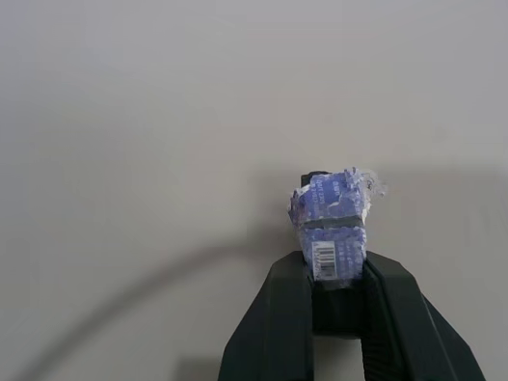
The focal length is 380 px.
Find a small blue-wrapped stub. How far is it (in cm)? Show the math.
Location: (329, 209)
Opposite edges: (314, 279), (344, 171)
Span in the image = √((344 - 314)² + (279 - 171)²) = 112 px
True span ≈ 2.7 cm
Distance from the camera = focal length · true span / span in the image = 380 · 2.7 / 112 = 9.2 cm
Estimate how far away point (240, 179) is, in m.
0.111
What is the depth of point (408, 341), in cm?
6.4
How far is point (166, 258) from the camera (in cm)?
10.3
